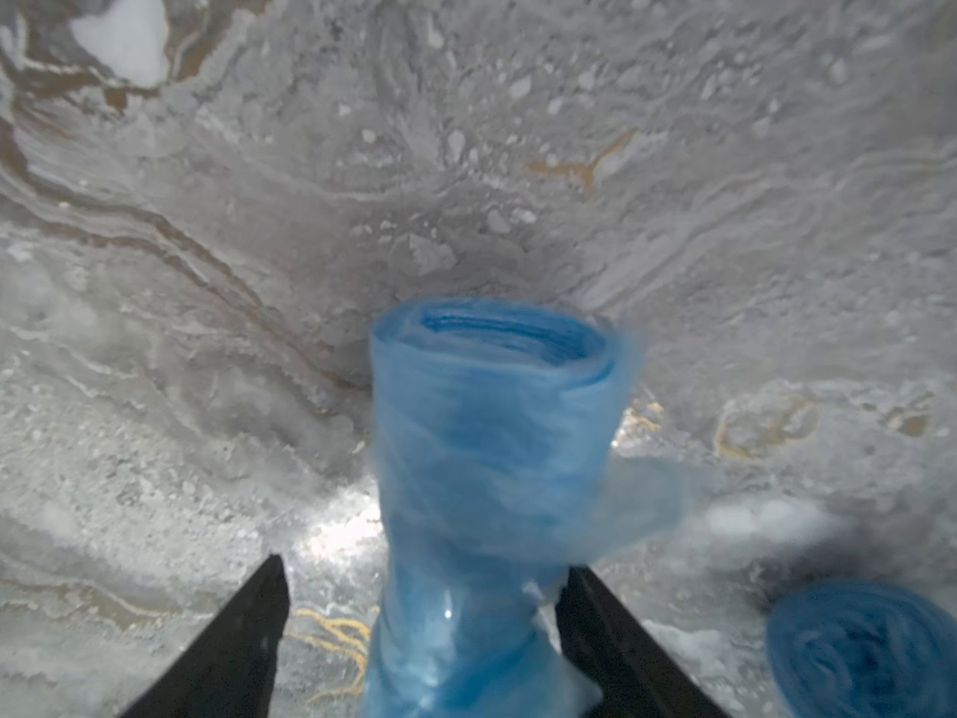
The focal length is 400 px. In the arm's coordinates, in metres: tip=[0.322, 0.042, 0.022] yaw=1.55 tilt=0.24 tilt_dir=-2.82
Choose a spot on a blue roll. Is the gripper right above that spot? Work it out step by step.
Blue roll: at (871, 654)
Where the gripper would land: (427, 581)
Gap right in the picture ≈ 0.095 m
Gap up in the picture ≈ -0.005 m
Picture right, in the arm's axes = (cos(yaw), sin(yaw)) = (cos(1.55), sin(1.55)) = (0.021, 1.000)
Picture up, in the arm's axes = (-sin(yaw), cos(yaw)) = (-1.000, 0.021)
Move = gap right × picture right + gap up × picture up = 0.095 × (0.021, 1.000) + (-0.005) × (-1.000, 0.021) = (0.007, 0.095) m
New position = tip + move = (0.322, 0.042) + (0.007, 0.095) = (0.329, 0.137) m
Length of the move = √(0.007² + 0.095²) = 0.095 m
Lined up (within 0.02 m)? 0.095 ≥ 0.02, so no
